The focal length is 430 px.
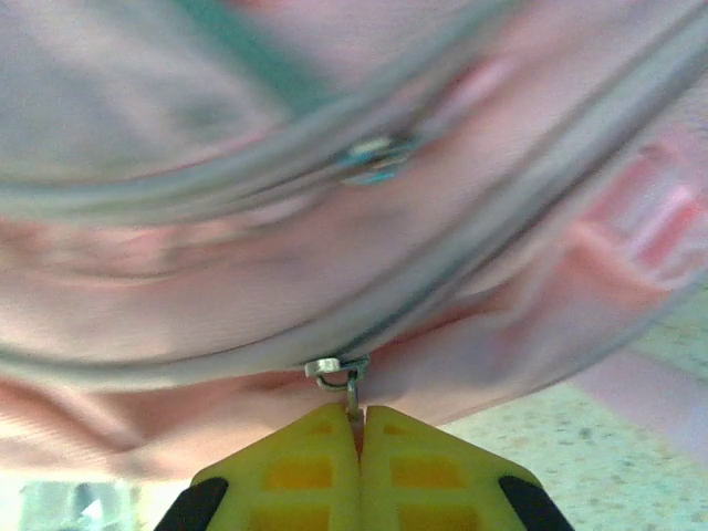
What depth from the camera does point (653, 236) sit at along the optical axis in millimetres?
143

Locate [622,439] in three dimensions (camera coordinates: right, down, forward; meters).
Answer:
(0.105, 0.067, 0.169)

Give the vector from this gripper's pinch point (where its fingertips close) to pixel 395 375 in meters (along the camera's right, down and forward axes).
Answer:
(0.012, 0.000, 0.047)

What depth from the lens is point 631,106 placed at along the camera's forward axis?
0.423 ft

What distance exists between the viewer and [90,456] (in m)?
0.14

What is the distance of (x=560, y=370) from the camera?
149mm

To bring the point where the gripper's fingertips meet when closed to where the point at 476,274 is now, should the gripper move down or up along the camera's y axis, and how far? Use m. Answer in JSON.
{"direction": "up", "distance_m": 0.033}

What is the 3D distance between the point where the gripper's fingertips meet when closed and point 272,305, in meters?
0.05

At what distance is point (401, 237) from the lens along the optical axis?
131 mm

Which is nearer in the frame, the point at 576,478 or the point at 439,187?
the point at 439,187

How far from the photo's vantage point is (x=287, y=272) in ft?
0.43

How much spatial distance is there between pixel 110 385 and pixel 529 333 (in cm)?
13.4

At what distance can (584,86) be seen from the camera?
0.13 m

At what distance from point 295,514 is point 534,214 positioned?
110 mm

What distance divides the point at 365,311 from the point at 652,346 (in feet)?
0.40

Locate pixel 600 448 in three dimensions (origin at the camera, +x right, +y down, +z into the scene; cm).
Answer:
(9.7, 7.1, 16.9)

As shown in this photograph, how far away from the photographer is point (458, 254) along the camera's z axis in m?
0.13

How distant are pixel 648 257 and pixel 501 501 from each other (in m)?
0.12

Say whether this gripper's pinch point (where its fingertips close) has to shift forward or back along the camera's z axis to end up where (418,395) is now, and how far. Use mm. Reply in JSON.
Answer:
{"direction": "forward", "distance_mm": 49}

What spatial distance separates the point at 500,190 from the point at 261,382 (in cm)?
9.5

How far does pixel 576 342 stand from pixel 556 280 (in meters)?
0.02

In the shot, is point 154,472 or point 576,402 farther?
point 576,402

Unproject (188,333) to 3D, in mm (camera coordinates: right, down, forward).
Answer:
(-50, 19, 129)

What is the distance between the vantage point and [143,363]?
0.13m

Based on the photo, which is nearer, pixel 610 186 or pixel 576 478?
pixel 610 186
